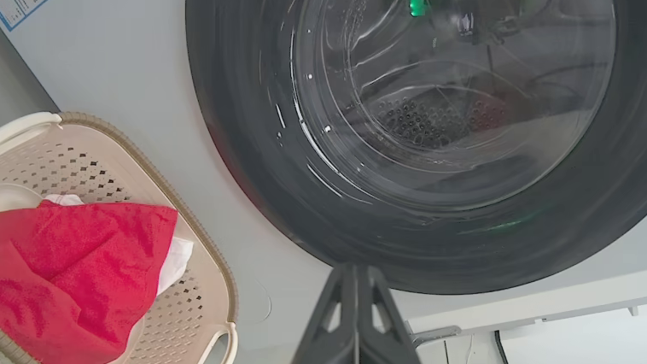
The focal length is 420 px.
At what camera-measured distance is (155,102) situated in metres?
0.45

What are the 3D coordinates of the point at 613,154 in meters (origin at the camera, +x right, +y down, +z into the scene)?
(0.259, -0.025, 0.352)

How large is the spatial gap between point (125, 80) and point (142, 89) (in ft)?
0.06

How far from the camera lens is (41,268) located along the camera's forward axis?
0.39m

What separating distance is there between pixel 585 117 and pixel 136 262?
17.90 inches

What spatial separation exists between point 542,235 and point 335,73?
263 millimetres

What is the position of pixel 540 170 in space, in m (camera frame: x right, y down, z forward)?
(0.214, -0.011, 0.396)

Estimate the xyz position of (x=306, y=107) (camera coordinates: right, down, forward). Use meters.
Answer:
(-0.016, -0.074, 0.431)

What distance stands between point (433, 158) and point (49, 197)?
1.282 feet

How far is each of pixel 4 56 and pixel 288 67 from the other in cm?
32.2

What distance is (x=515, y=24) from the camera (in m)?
0.38

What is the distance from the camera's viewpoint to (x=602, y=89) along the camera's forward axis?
1.159ft

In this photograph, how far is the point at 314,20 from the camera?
403mm

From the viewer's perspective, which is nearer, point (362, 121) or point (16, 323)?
point (16, 323)

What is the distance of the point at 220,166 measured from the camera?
1.535 ft

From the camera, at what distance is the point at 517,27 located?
37.5cm

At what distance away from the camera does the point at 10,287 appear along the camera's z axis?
33.6 centimetres

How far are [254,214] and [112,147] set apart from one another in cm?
15.7

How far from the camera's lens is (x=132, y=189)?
1.459 feet
